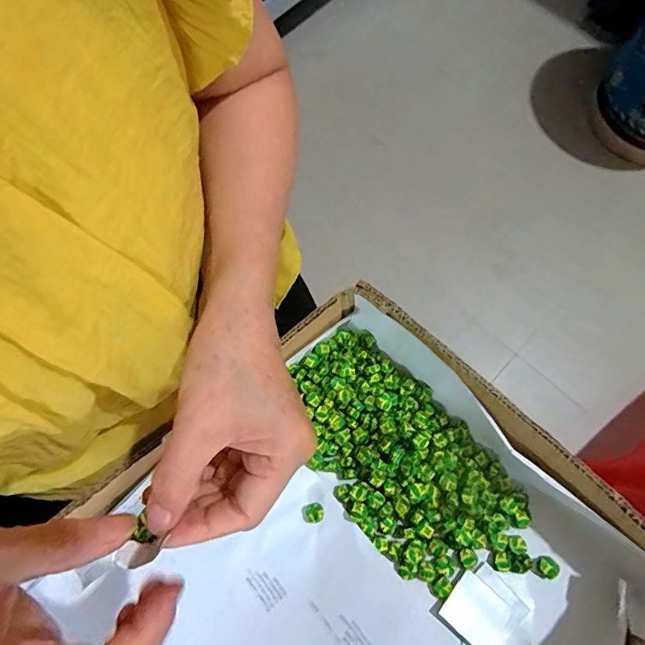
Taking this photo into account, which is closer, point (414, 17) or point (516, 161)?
point (516, 161)

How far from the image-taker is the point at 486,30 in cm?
100.7

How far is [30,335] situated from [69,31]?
10.9cm

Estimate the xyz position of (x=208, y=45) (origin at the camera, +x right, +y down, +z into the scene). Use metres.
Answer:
(-0.051, -0.124, 0.196)

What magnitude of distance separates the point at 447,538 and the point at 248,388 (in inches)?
7.70

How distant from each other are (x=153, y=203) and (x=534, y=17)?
3.708ft

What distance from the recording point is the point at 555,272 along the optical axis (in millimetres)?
839

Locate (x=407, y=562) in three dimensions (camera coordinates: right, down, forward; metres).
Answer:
(0.057, 0.161, 0.295)

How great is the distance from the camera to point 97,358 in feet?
0.64

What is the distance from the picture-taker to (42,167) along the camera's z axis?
152 millimetres

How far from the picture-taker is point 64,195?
6.26 inches

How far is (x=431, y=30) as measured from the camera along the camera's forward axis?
1.06 metres

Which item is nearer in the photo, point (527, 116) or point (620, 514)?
point (620, 514)

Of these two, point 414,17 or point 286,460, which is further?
point 414,17

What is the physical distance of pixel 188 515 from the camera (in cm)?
21.0

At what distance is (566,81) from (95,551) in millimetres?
1064

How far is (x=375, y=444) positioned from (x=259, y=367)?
0.510 feet

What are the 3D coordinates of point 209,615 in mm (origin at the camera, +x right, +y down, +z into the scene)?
(-78, 204, 305)

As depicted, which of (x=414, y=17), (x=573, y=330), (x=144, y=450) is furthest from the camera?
(x=414, y=17)

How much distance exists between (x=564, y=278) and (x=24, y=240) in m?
0.88

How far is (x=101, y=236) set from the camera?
0.17 meters

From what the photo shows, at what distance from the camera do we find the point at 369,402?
0.34 meters

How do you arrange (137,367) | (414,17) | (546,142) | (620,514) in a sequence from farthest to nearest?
(414,17) → (546,142) → (620,514) → (137,367)
